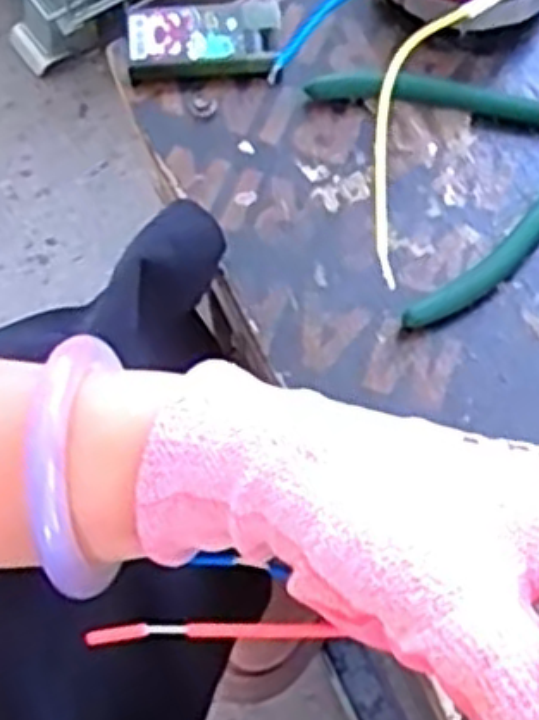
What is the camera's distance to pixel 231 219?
426mm

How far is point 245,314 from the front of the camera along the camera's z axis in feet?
1.353

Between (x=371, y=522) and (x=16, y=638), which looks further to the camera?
(x=16, y=638)

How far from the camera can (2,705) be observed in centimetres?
35.2

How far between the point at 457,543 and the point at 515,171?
240 millimetres

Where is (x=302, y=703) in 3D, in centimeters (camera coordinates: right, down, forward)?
(2.8, 27.6, 88.2)

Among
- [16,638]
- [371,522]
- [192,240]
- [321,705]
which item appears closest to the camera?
[371,522]

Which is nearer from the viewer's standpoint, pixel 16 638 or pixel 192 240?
pixel 16 638

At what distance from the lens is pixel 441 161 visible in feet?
1.436

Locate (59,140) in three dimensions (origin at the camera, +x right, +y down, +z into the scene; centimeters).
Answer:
(-22.2, -23.4, 112.3)

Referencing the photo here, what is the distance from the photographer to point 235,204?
0.429 meters

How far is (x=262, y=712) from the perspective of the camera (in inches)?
34.62

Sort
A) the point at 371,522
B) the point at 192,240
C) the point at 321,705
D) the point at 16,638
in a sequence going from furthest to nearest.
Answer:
the point at 321,705
the point at 192,240
the point at 16,638
the point at 371,522

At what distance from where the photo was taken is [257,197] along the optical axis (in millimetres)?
432

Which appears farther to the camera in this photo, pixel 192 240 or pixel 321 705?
pixel 321 705

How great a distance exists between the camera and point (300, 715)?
34.60 inches

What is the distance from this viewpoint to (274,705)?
0.881 metres

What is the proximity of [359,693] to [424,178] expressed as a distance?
1.414 feet

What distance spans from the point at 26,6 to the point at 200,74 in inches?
30.72

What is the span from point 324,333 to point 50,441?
15.2 cm

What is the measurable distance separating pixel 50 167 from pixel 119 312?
2.565 feet

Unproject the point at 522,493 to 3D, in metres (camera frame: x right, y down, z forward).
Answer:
(0.059, 0.031, 0.247)

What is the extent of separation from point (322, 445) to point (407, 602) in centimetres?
4.8
